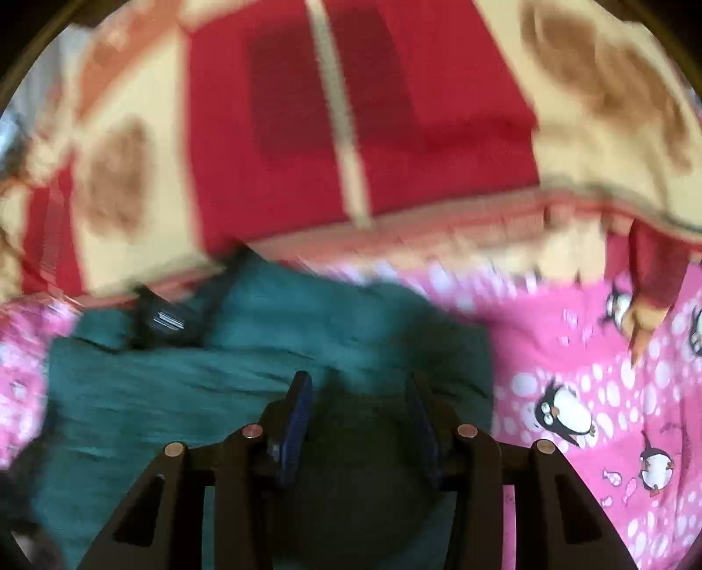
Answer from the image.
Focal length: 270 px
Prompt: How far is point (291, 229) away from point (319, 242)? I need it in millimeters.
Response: 24 millimeters

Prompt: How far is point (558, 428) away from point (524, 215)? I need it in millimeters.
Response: 156 millimeters

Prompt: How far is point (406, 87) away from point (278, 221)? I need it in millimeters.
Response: 144 millimeters

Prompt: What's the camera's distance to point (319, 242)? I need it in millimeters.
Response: 204 millimeters

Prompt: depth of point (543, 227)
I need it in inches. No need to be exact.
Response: 6 inches

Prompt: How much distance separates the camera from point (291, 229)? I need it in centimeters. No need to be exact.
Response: 20 centimeters

